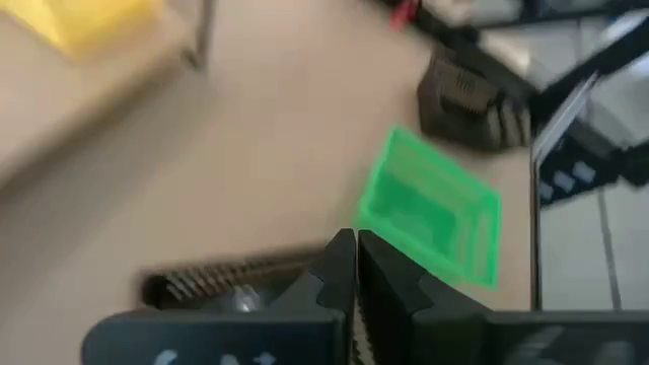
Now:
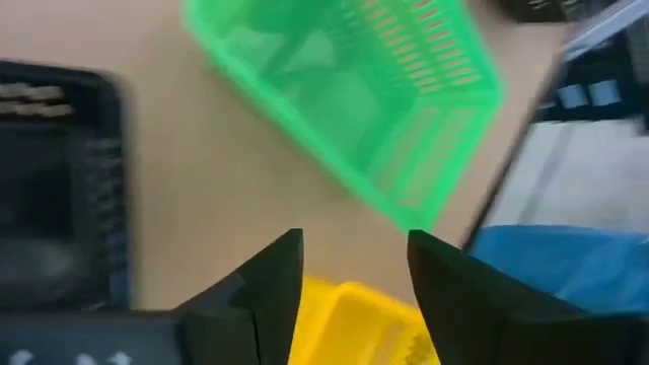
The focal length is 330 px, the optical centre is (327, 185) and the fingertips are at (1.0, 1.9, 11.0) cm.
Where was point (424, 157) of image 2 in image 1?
[476, 244]
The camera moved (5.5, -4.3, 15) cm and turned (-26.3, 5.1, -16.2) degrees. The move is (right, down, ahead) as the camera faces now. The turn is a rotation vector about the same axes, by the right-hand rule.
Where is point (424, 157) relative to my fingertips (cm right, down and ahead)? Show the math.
In image 1: (476, 244)
Lens distortion: small, but the point shifts too little to triangulate reliably
Depth by eye ≈ 20.8 cm
Right of the camera = (x - centre x) × depth / focal length = (424 - 327) × 20.8 / 330 = 6.1 cm
Down from the camera = (y - centre y) × depth / focal length = (157 - 185) × 20.8 / 330 = -1.8 cm
Offset = (right, down, depth) - fingertips = (6.1, -1.8, 20.8) - (1.0, 1.9, 11.0) = (5.1, -3.7, 9.8) cm
Would the fingertips close on that exact spot? no
